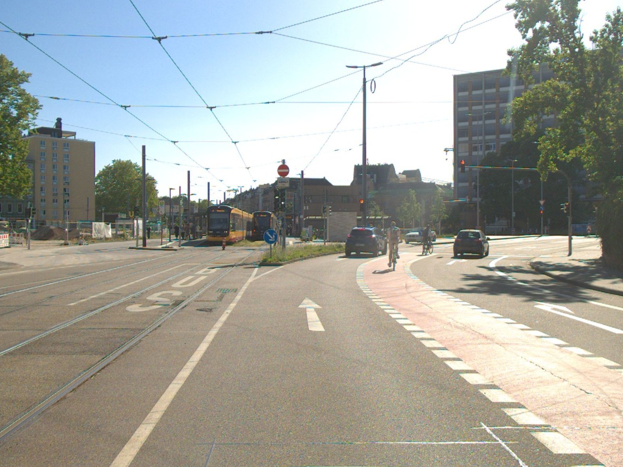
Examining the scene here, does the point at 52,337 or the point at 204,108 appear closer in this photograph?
the point at 52,337

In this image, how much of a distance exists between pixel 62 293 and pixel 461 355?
10.7 meters

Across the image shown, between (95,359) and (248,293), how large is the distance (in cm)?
771

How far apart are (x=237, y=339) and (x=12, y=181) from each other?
226 ft

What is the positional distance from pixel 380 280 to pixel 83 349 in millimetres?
12953

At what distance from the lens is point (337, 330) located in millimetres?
9841

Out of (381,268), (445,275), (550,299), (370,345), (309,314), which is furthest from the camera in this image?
(381,268)

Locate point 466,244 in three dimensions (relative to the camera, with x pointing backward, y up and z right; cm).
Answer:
(-3645, -62, 882)

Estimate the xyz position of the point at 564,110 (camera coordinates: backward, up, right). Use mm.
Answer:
(-37090, 6797, 14622)

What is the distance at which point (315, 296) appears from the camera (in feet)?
49.2

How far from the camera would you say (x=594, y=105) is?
112 ft

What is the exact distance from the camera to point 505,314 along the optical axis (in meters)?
11.9

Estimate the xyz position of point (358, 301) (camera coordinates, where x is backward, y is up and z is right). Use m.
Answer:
(-13.96, -1.41, 1.03)

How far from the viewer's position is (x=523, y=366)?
24.5ft

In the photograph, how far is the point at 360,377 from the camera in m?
6.75

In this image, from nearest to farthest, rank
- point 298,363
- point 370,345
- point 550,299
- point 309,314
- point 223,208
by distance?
1. point 298,363
2. point 370,345
3. point 309,314
4. point 550,299
5. point 223,208

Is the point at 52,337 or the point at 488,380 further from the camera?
the point at 52,337

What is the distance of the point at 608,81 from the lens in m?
35.0

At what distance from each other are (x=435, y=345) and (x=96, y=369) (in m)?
4.30

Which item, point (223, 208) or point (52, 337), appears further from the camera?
point (223, 208)

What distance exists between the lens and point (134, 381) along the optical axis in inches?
260

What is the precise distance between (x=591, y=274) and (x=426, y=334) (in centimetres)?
1495

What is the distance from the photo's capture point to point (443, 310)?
12460 millimetres
